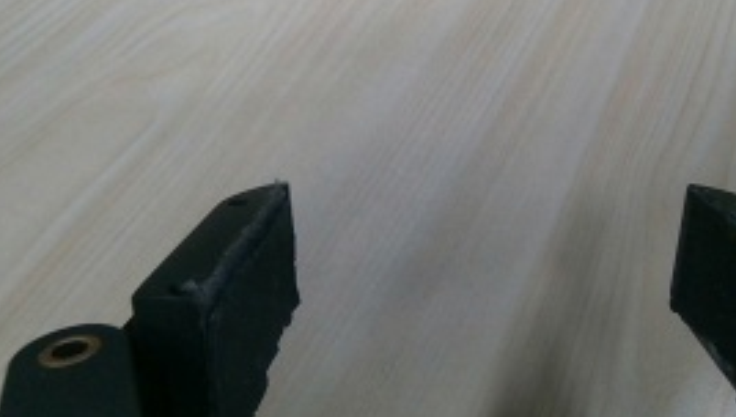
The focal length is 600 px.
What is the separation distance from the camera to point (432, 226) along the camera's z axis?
15.9cm

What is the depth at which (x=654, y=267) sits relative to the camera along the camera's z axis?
0.477ft

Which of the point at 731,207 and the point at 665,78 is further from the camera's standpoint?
the point at 665,78

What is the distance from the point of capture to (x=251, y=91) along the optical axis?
0.192 metres

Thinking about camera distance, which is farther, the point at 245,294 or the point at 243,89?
the point at 243,89

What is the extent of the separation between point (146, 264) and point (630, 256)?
125 mm

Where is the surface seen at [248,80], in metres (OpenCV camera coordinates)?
(-0.038, -0.041, 0.194)

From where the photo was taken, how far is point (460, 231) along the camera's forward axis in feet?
0.515

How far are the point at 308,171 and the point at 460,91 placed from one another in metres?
0.053

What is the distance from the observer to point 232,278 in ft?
0.252

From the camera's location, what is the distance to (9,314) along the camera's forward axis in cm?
15.8

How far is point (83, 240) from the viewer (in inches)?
6.61

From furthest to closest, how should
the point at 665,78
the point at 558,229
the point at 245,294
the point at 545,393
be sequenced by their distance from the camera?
the point at 665,78
the point at 558,229
the point at 545,393
the point at 245,294

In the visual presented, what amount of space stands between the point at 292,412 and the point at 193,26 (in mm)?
139

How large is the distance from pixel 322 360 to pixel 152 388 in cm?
7.2

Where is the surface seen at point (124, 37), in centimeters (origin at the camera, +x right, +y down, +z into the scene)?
(-8.2, -5.9, 21.2)

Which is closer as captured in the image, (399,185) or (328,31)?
(399,185)

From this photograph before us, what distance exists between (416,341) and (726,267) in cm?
7.6

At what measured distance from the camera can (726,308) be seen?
8.3 centimetres

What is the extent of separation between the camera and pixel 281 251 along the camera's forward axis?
95mm

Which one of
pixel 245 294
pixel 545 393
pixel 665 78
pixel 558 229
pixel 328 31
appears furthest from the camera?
pixel 328 31

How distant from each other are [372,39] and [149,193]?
3.36 inches

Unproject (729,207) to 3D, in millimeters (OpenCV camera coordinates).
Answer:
(55, 0, 85)
